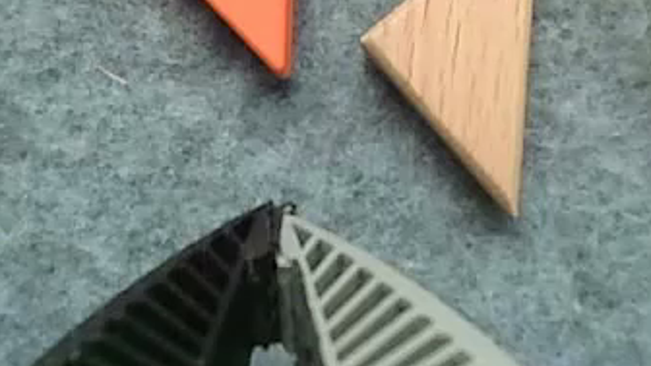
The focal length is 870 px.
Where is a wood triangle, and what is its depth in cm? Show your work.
Pixel: (471, 53)
Edge pixels: (363, 43), (529, 53)
Size in pixels = sqrt((529 - 363)^2 + (53 - 43)^2) = 166 px
Actual size ≈ 2.4 cm
Depth = focal length * actual size / size in pixels = 870 * 2.4 / 166 = 12.6 cm
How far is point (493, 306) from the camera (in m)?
0.134
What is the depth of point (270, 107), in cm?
14.0
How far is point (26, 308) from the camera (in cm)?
14.0
